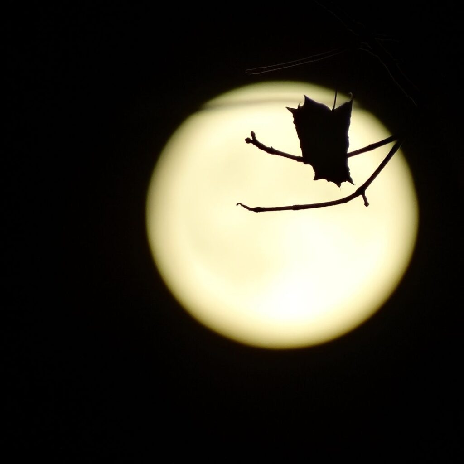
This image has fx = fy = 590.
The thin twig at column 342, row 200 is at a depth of 55.8 centimeters.
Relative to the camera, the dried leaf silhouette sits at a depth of 59.9 centimeters.
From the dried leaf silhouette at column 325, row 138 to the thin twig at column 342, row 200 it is 7.7 centimeters.
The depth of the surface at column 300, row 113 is 60.9 centimeters.
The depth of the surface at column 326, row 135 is 59.9 centimeters.
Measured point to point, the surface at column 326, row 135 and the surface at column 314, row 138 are 1.2 centimeters apart.
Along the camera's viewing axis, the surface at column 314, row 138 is 60.1 centimeters out.
